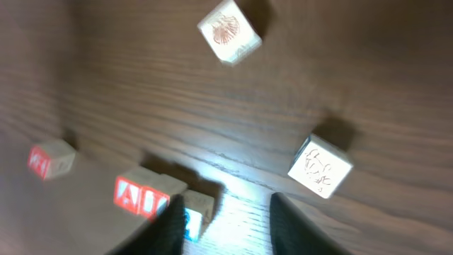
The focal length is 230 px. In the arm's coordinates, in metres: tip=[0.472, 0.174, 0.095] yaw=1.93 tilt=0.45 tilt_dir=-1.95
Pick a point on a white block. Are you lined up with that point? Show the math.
White block: at (233, 40)
Going straight down, the gripper lands at: (266, 153)
Offset right in the picture ≈ -0.020 m
Offset up in the picture ≈ 0.086 m
Picture right, in the arm's axes = (cos(yaw), sin(yaw)) = (cos(1.93), sin(1.93)) = (-0.352, 0.936)
Picture up, in the arm's axes = (-sin(yaw), cos(yaw)) = (-0.936, -0.352)
Move = offset right × picture right + offset up × picture up = -0.020 × (-0.352, 0.936) + 0.086 × (-0.936, -0.352) = (-0.073, -0.049) m
Goal = tip + move = (0.472, 0.174) + (-0.073, -0.049) = (0.399, 0.125) m
Length of the move = √((-0.073)² + (-0.049)²) = 0.088 m
Lined up (within 0.02 m)? 0.088 ≥ 0.02, so no
